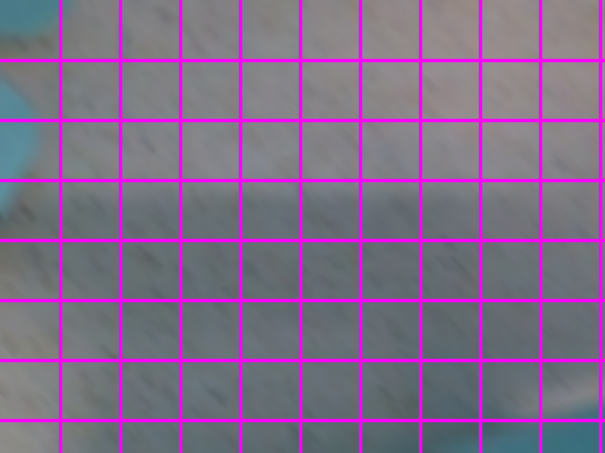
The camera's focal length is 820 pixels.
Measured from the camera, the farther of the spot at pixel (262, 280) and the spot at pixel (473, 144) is the spot at pixel (473, 144).
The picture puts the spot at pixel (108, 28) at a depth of 11 inches.
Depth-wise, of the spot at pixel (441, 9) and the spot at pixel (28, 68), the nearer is the spot at pixel (28, 68).
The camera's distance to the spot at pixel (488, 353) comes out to 12 inches.
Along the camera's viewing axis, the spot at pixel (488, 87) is 14 inches out.
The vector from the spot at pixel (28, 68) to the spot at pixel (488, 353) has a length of 7 inches.
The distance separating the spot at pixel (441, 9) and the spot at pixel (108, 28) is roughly 6 inches.
